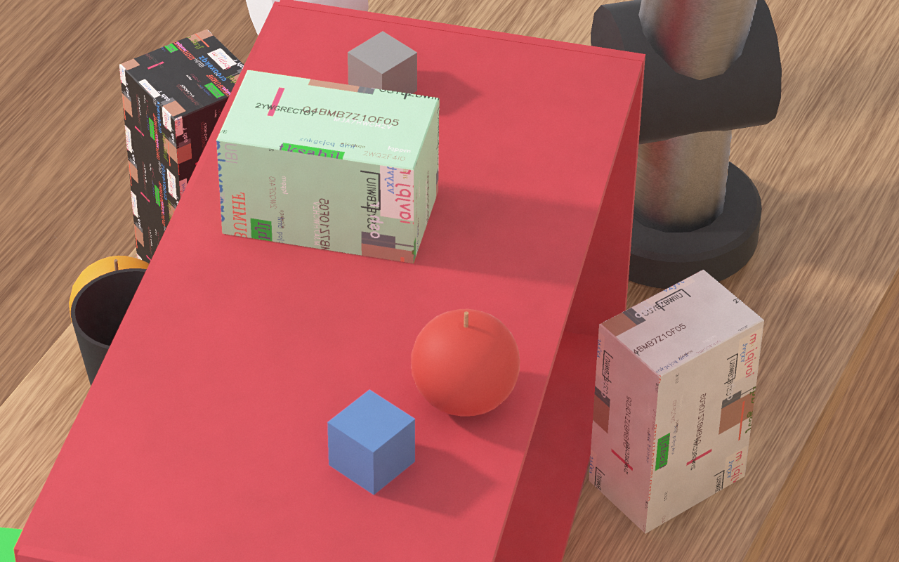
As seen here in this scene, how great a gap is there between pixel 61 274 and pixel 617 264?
1404mm

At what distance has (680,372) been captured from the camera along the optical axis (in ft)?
5.705

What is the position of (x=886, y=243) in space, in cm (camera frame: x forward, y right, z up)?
(204.8, 33.2, 2.9)

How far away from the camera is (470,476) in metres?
1.505

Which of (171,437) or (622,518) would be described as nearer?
(171,437)

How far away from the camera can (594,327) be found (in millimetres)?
1953

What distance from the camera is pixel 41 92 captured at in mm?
3437

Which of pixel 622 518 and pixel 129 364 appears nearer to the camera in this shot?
pixel 129 364

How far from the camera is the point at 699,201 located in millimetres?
1986

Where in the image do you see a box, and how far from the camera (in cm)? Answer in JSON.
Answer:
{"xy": [674, 400], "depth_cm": 175.3}

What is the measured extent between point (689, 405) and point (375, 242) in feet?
0.880

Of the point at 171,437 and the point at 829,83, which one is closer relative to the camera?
the point at 171,437

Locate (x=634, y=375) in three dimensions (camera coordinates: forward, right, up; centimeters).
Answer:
(175.1, 12.0, -6.1)

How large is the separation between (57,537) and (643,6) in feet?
2.088

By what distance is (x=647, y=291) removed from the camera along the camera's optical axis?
200.6cm

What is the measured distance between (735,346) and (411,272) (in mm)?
253

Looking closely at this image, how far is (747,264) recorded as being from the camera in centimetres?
202.9

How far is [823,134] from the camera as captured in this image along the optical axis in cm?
214.3
